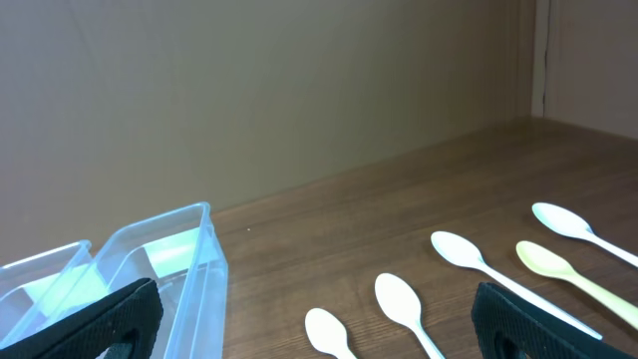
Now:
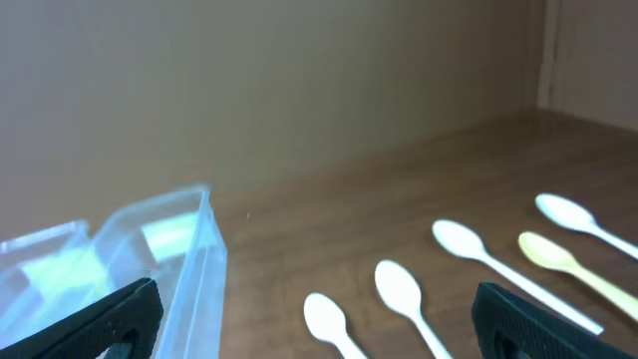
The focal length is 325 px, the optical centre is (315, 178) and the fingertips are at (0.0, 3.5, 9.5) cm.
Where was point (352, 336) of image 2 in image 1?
[353, 348]
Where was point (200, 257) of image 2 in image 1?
[202, 273]
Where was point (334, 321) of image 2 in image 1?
[335, 334]
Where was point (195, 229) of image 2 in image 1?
[196, 245]
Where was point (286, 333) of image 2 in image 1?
[288, 347]
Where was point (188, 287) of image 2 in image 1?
[190, 302]
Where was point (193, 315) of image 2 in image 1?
[196, 330]
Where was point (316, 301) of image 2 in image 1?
[317, 315]
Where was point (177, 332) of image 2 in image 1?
[180, 345]
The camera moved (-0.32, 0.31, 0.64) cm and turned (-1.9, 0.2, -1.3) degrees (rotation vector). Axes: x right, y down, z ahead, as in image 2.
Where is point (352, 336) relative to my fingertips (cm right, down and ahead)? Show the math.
Match in image 1: (353, 348)
Lens distortion: small
Without the rotation = (353, 348) rotated by (1.9, -0.2, 1.3) degrees = (348, 335)
Parallax in x = 348 − 352 = -4 px, too small to triangulate
Estimated depth ≈ 29.0 cm
Right of the camera ≈ 3.3 cm
Down from the camera ≈ 14.3 cm
From the fingertips = (right, down, depth) − fingertips = (3.3, 14.3, 29.0) − (0.0, 3.5, 9.5) = (3.3, 10.8, 19.5) cm
If I closed now, would that point be between the fingertips? no
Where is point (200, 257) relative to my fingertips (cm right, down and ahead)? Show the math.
Match in image 1: (202, 273)
Lens distortion: small
Without the rotation = (202, 273) rotated by (1.9, -0.2, 1.3) degrees = (200, 259)
Parallax in y = 259 − 257 = 2 px, too small to triangulate
Estimated depth ≈ 32.8 cm
Right of the camera ≈ -11.7 cm
Down from the camera ≈ 8.1 cm
From the fingertips = (right, down, depth) − fingertips = (-11.7, 8.1, 32.8) − (0.0, 3.5, 9.5) = (-11.7, 4.6, 23.3) cm
If I closed now, would that point be between the fingertips? no
